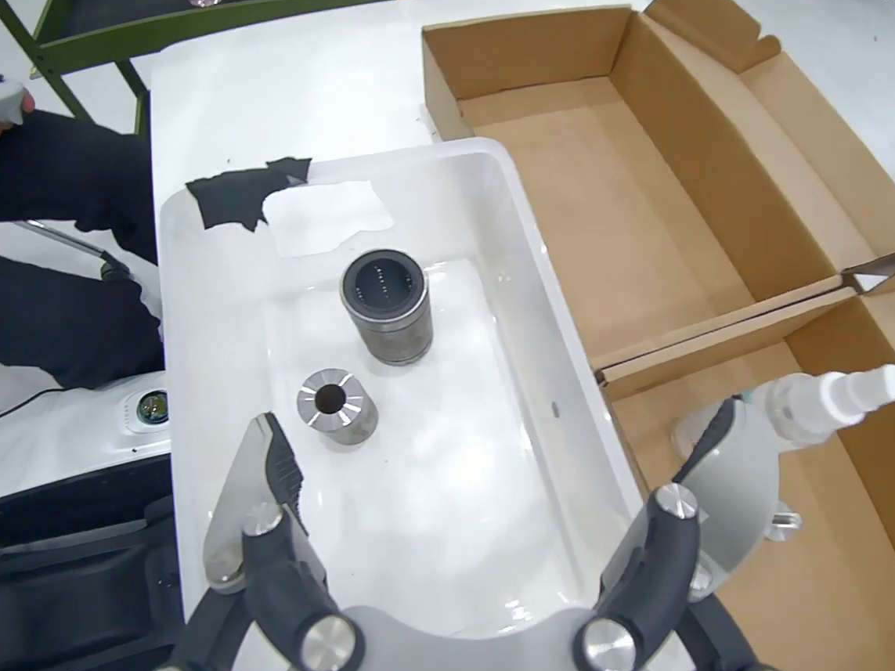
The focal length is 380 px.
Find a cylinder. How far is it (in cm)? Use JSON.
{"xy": [385, 291], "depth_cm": 24.1}
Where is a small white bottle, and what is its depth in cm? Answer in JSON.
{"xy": [806, 409], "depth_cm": 17.0}
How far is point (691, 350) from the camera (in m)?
0.221
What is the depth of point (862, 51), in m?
1.490
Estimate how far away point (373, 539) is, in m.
0.240
